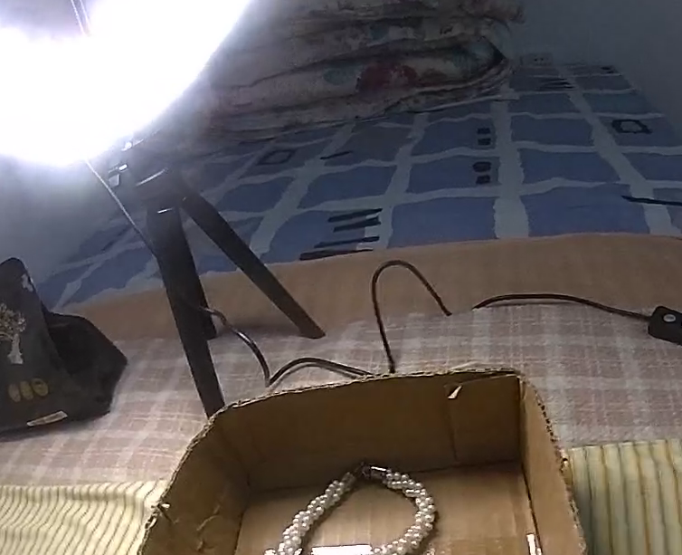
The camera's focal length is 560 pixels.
How much distance separates the camera from the point at [436, 150]? Use centimetres. Round it. Return JSON. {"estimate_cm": 81}
Along the viewing direction, how far away is the point at [95, 429]? Use centimetres. Round it. Return JSON. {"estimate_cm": 41}
How far off is the point at [94, 92] from whoever took this picture? Use centimetres. Round it. Return JSON. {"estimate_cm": 31}
depth of the point at [94, 440]
Use centimetres. Round it. Return JSON. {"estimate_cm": 40}
What's the range from the camera to the point at [535, 380]? Use centimetres. Round it. Return JSON. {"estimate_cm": 32}
